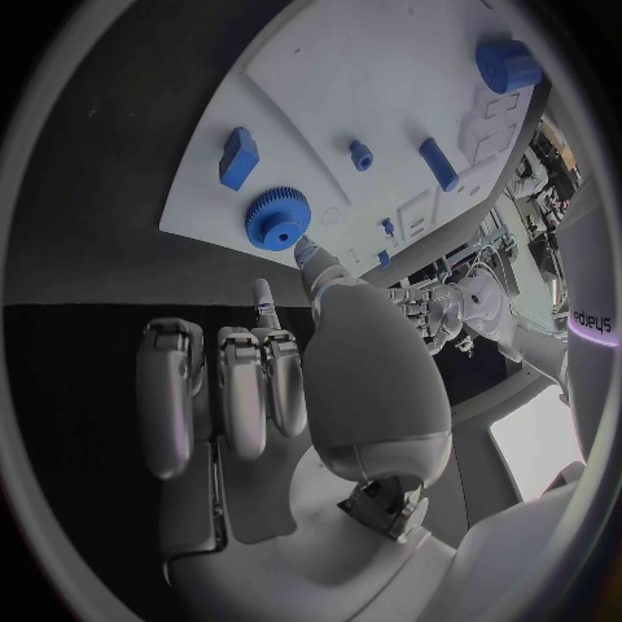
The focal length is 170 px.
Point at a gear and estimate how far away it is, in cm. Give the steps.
Position in the image: (276, 218)
Opposite edges: (277, 188), (277, 250)
Apparent size = 250 − 188 = 62 px
Actual size ≈ 4.7 cm
Depth = focal length × actual size / apparent size = 170 × 4.7 / 62 = 12.9 cm
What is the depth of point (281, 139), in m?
0.090
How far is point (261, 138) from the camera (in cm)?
8.5
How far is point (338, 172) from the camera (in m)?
0.114
